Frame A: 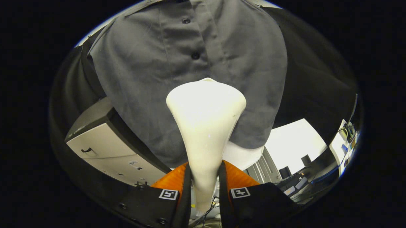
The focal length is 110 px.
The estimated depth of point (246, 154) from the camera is 12.8 inches.
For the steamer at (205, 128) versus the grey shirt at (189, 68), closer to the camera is the steamer.
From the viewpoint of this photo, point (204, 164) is 4.5 inches away.
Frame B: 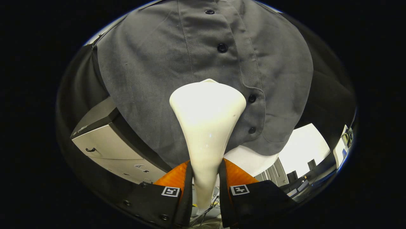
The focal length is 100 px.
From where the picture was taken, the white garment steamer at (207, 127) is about 4.9 inches away.
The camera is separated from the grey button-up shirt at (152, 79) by 5.2 inches.
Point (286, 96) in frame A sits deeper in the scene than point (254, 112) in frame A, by 24.7 inches.
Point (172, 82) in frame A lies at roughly 7.7 inches from the camera.
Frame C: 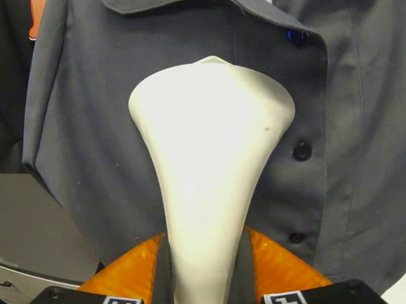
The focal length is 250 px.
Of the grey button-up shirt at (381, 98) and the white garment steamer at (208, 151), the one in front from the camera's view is the white garment steamer.
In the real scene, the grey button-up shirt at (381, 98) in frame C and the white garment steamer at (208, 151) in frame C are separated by 6.2 inches, point to point.
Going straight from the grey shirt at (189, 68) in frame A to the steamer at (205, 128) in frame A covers 5.4 inches.
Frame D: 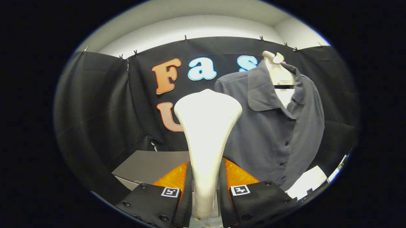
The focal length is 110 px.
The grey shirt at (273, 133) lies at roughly 10.2 inches from the camera.
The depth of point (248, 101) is 10.3 inches.
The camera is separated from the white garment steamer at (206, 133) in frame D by 4.9 inches.
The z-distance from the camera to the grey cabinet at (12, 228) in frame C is 12.9 inches.
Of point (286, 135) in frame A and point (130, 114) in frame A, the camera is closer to point (130, 114) in frame A.
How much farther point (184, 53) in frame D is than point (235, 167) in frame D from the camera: 30.2 inches.
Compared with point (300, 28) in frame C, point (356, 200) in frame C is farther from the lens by 2.7 inches.
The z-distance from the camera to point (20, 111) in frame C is 37.0 inches.
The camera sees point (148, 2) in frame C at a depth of 5.9 inches.
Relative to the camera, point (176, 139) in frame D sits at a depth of 43.2 inches.
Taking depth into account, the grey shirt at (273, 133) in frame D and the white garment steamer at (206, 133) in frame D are 9.7 inches apart.
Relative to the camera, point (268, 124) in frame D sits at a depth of 10.1 inches.
